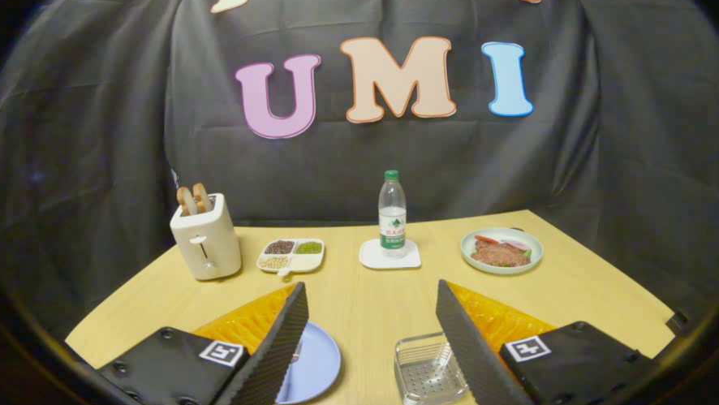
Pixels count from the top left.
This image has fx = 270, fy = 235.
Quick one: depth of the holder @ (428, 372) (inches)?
11.1
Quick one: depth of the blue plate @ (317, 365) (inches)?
12.0
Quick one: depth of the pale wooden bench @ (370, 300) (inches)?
18.4
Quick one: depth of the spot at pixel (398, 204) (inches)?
22.8
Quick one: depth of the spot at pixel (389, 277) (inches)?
21.2
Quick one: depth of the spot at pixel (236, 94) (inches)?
32.1
